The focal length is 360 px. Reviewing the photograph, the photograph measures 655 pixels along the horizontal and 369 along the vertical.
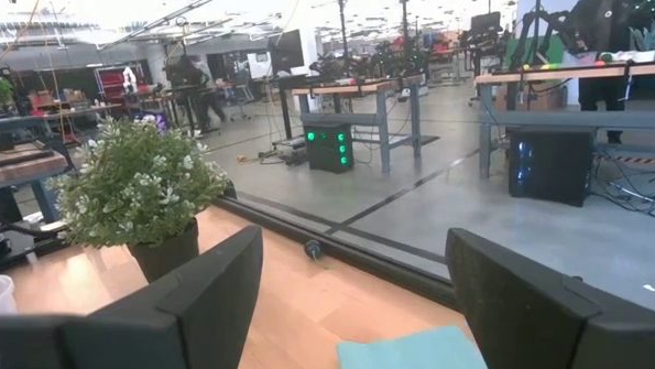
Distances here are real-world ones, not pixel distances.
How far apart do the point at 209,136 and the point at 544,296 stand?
167.78 inches

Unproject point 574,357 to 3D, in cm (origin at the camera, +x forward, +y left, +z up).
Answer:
(6.1, -4.2, -3.0)

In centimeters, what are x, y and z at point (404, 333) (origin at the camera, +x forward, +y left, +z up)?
(33.2, -7.2, -13.9)

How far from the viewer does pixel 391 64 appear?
3.223m

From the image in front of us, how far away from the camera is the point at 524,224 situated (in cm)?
212.0

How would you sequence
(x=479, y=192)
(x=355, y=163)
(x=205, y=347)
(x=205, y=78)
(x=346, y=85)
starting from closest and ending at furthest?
1. (x=205, y=347)
2. (x=479, y=192)
3. (x=346, y=85)
4. (x=355, y=163)
5. (x=205, y=78)

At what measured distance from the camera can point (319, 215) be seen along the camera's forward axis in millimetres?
2567

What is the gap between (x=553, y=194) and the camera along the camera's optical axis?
7.579ft

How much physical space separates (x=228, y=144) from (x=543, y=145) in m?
3.090

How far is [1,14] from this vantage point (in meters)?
3.264

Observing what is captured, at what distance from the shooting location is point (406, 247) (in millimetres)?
2044

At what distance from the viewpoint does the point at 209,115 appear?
4024 millimetres

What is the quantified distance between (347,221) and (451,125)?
206.7cm

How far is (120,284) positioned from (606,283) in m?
1.863

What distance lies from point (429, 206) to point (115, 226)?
92.01 inches

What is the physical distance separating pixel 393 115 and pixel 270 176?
4.450 ft

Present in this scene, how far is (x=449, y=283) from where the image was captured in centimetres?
36.7

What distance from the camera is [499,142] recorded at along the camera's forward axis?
2895 millimetres

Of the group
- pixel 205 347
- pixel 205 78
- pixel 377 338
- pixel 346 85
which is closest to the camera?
pixel 205 347

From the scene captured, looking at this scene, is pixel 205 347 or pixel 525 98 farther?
pixel 525 98

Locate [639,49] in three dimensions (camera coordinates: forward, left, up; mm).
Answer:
(2005, -1738, 755)

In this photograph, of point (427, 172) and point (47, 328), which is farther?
point (427, 172)

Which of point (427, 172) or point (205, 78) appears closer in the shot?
point (427, 172)
